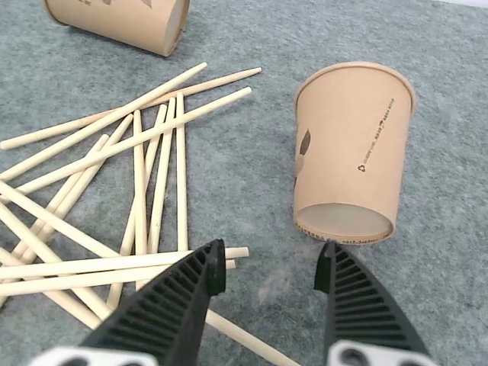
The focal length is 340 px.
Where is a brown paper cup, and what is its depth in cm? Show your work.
Pixel: (354, 107)
Endpoints: (296, 143), (402, 160)
Span in the image = sqrt((402 - 296)^2 + (160 - 143)^2) = 107 px
True span: about 5.5 cm
Depth = focal length * true span / span in the image = 340 * 5.5 / 107 = 17.5 cm
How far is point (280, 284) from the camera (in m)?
0.186
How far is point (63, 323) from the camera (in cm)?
16.2
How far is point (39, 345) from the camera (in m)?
0.156
